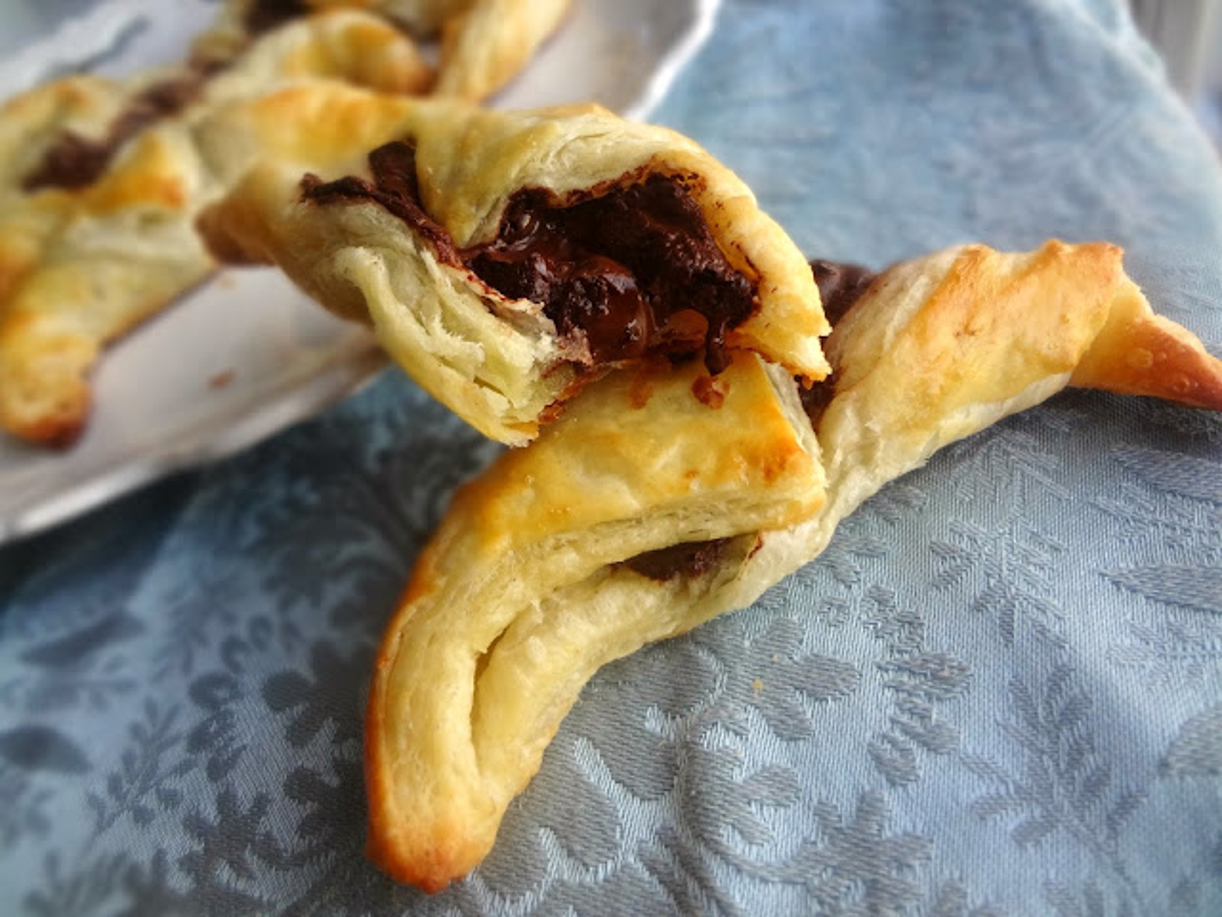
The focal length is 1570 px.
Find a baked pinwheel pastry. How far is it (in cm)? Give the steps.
Pixel: (533, 255)
Endpoints: (201, 220), (814, 289)
Apparent size = sqrt((814 - 201)^2 + (289 - 220)^2) = 617 px
Real size: about 7.5 cm
Depth = focal length * real size / apparent size = 1570 * 7.5 / 617 = 19.1 cm
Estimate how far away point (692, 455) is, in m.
0.19
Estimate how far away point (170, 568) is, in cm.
23.0
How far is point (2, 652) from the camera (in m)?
0.22
